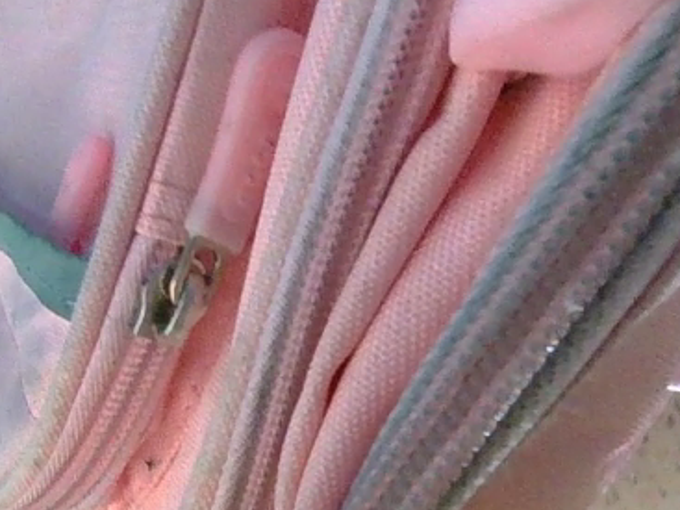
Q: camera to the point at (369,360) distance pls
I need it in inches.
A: Its depth is about 3.2 inches.
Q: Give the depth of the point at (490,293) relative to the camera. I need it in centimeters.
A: It's roughly 7.2 centimeters from the lens.
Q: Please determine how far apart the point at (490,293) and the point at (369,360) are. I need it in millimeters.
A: Around 17 millimeters.
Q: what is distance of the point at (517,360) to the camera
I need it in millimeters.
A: The depth is 72 millimeters.
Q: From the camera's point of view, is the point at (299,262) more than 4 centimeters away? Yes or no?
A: yes
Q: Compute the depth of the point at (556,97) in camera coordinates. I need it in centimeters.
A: Estimated at 8.1 centimeters.
